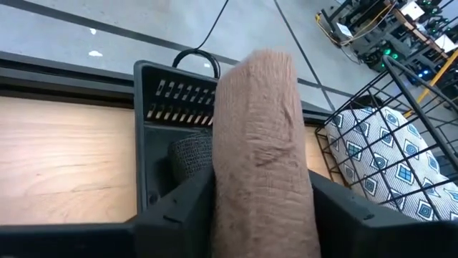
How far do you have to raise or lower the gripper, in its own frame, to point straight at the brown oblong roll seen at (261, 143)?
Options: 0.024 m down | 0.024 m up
0.024 m up

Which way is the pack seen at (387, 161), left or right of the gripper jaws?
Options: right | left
right

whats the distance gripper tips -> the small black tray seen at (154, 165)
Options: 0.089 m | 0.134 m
0.089 m

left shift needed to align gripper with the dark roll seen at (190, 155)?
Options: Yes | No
Yes

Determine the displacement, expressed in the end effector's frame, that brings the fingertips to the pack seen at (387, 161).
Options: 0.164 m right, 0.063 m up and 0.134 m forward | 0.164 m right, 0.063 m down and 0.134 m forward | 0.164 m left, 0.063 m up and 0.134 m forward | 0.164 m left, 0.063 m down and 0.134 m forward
0.164 m right, 0.063 m down and 0.134 m forward

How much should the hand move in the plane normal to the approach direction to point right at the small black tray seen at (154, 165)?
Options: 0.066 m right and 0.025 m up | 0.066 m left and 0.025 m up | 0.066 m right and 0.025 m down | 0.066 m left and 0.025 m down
0.066 m left and 0.025 m down

